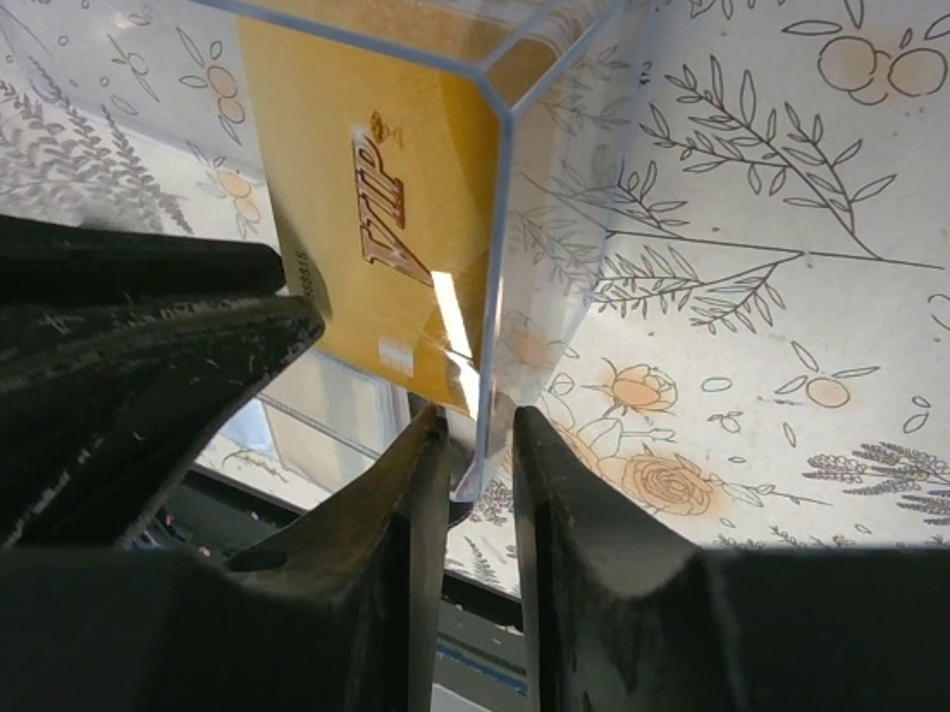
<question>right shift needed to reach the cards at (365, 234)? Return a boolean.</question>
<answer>false</answer>
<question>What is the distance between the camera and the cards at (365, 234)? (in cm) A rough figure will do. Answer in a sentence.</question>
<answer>It's about 13 centimeters away.</answer>
